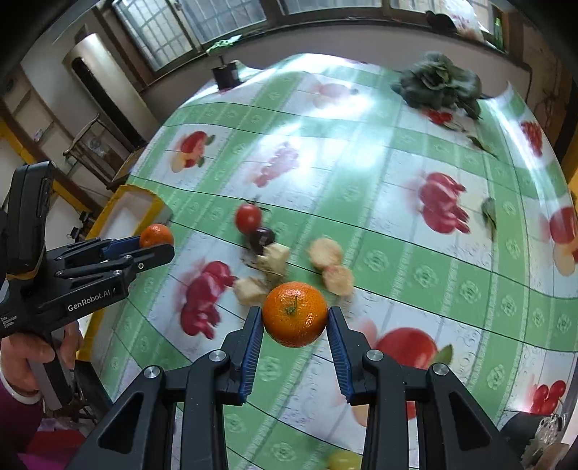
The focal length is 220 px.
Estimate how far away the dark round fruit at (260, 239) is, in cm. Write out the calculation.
True size ≈ 2.7 cm
Opposite edges: (251, 249), (270, 229)
Size in pixels = √((270 − 251)² + (249 − 229)²) = 28 px
Depth = focal length × true size / size in pixels = 220 × 2.7 / 28 = 21.2 cm
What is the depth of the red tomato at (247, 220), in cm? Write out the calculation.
True size ≈ 3.4 cm
Opposite edges: (246, 234), (250, 203)
Size in pixels = √((250 − 246)² + (234 − 203)²) = 31 px
Depth = focal length × true size / size in pixels = 220 × 3.4 / 31 = 24.1 cm
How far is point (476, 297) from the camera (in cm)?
15.1
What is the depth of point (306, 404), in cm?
15.7
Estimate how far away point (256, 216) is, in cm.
22.9
